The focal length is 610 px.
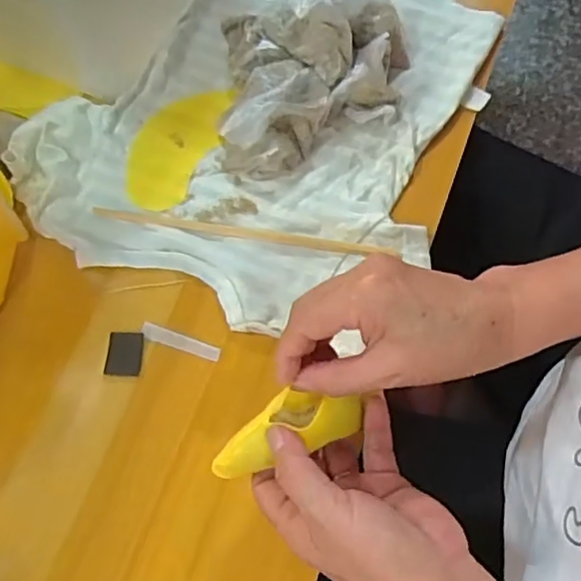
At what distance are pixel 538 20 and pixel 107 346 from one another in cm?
102.9

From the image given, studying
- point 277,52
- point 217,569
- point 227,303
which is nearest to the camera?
point 217,569

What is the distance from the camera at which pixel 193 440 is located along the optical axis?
40.8 centimetres

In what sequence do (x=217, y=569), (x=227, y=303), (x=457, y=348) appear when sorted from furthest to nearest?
(x=227, y=303)
(x=217, y=569)
(x=457, y=348)

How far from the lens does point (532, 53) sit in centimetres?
108.2

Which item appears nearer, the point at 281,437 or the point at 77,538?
the point at 281,437

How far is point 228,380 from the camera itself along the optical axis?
0.421m

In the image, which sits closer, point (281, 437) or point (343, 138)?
point (281, 437)

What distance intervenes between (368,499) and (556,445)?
0.394 ft

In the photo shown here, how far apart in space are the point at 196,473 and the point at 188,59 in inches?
13.27

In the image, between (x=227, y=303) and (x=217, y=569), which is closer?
(x=217, y=569)

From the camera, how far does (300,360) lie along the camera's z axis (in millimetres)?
336

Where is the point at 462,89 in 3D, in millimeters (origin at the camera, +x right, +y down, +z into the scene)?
(135, -158, 475)

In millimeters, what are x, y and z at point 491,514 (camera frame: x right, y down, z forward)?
(139, 155, 415)

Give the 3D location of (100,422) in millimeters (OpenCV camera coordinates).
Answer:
(-126, 88, 414)

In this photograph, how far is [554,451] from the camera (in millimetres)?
346

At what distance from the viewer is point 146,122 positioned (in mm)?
502

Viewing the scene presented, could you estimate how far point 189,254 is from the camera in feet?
1.486

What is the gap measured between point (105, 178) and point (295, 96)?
15.9 cm

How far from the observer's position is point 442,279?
32.9cm

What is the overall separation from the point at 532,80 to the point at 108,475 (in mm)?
987

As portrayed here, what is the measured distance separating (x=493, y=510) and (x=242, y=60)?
1.267ft

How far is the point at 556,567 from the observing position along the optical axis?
0.303 m
